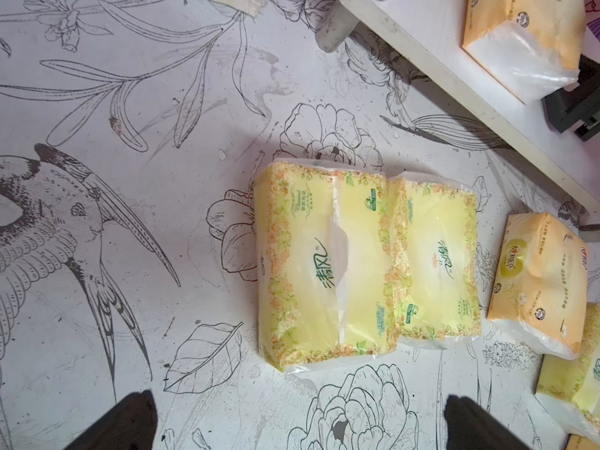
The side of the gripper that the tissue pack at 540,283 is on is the right.
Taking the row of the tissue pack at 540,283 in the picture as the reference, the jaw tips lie below it.
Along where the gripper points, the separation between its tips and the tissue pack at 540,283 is 0.198 m.
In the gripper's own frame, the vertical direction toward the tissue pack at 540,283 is down.
